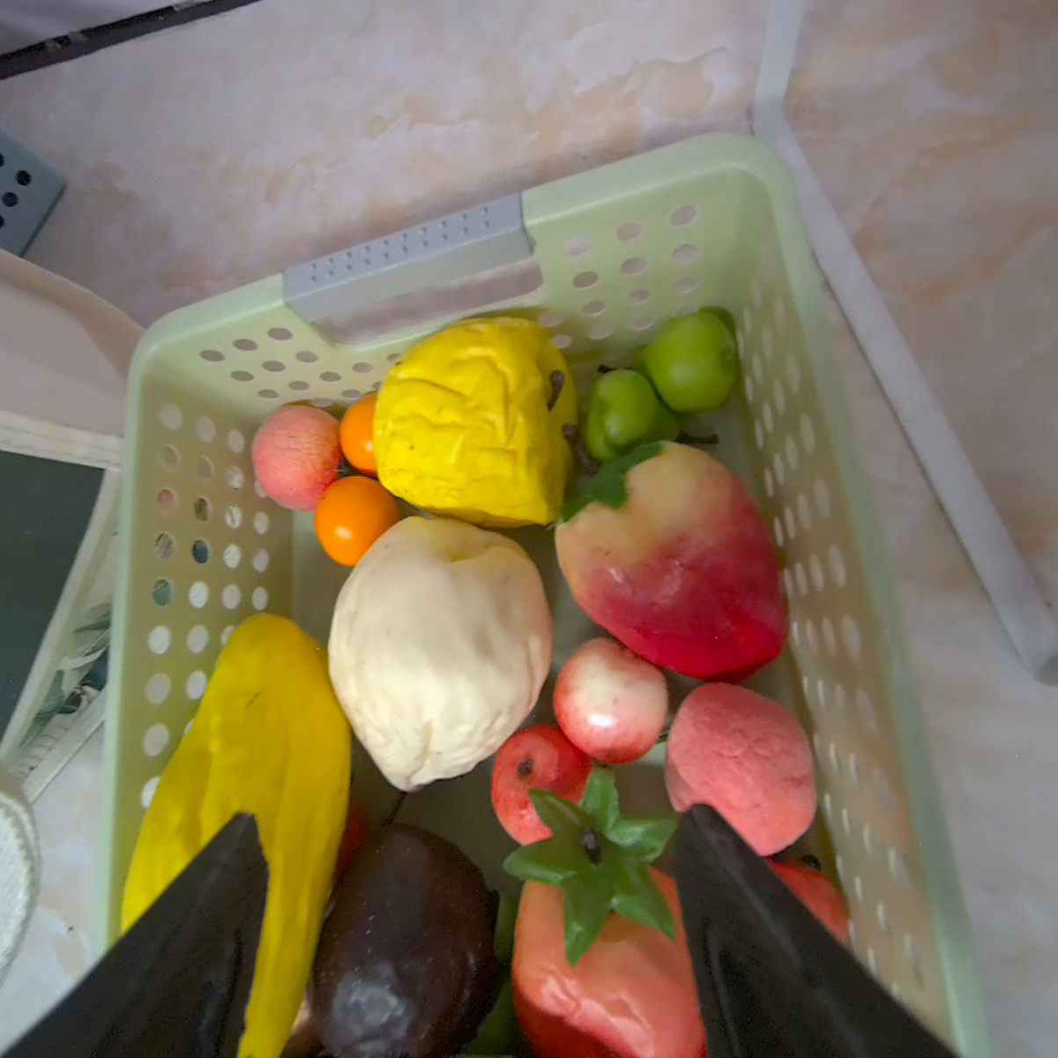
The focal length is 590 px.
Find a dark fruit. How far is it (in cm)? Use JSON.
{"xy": [407, 935], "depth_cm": 16.1}
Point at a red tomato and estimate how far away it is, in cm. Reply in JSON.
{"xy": [608, 962], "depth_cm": 15.2}
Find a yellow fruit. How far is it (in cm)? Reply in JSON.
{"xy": [472, 421], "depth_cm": 18.0}
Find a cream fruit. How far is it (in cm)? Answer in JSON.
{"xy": [438, 642], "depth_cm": 16.8}
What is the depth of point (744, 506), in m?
0.169
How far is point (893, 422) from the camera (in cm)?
19.7
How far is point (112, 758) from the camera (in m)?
0.181
